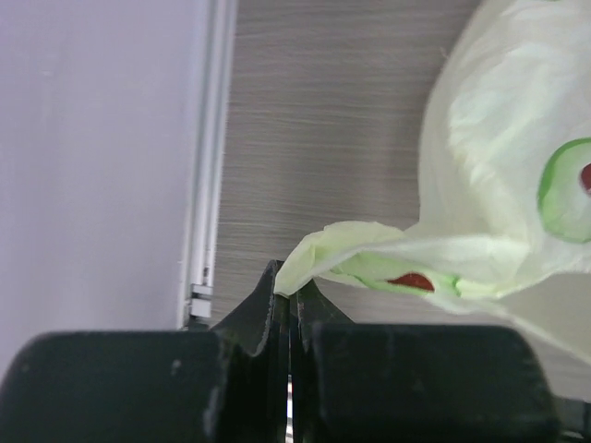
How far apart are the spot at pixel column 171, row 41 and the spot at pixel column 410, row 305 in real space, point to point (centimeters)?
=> About 41 centimeters apart.
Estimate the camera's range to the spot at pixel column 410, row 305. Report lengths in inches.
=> Roughly 15 inches from the viewpoint.
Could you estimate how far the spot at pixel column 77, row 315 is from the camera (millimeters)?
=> I'd estimate 351 millimeters.
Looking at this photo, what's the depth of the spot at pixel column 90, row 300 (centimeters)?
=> Somewhere near 37 centimeters.
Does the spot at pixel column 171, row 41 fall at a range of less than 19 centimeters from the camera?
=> No.
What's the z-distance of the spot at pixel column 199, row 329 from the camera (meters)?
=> Looks like 0.46 meters.
